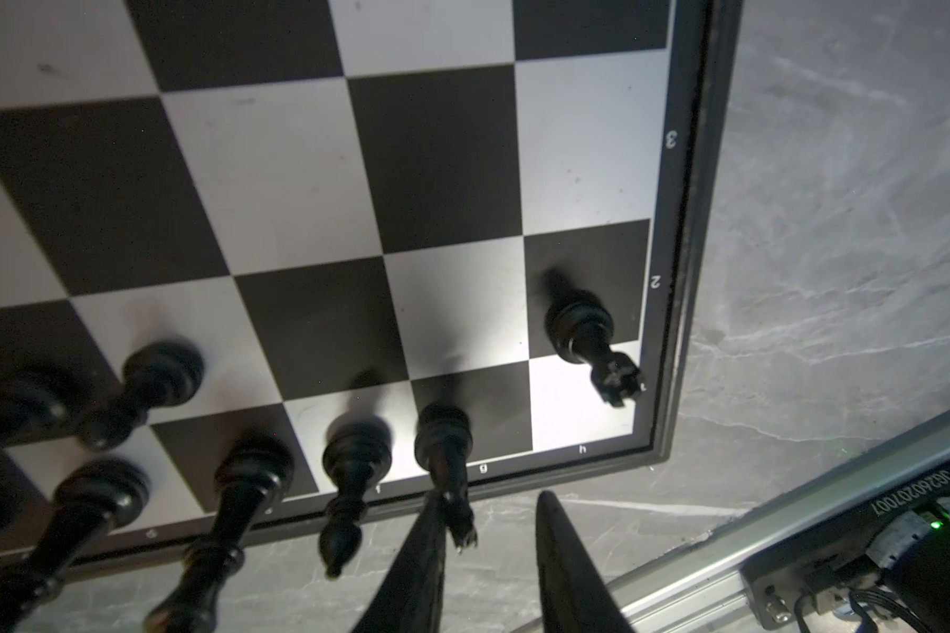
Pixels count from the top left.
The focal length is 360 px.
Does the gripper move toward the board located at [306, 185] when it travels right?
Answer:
No
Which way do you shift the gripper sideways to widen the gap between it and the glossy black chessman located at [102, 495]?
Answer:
Right
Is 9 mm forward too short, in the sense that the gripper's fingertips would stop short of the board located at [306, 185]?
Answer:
Yes
